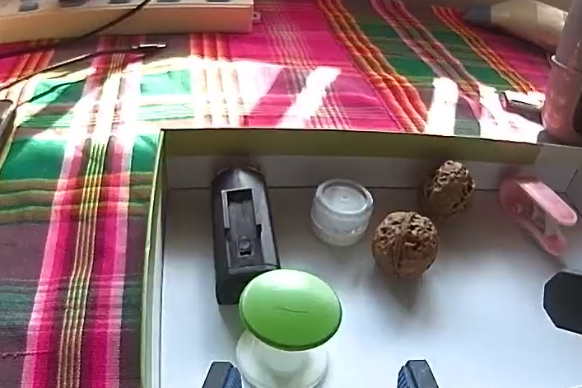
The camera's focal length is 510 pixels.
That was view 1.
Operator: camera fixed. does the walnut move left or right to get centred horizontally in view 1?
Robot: left
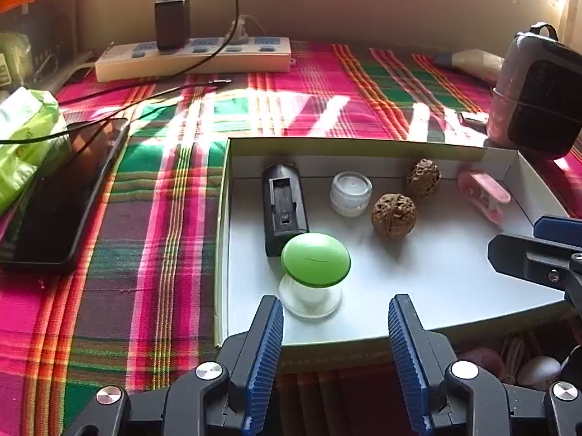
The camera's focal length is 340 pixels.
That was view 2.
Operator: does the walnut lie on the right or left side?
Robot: right
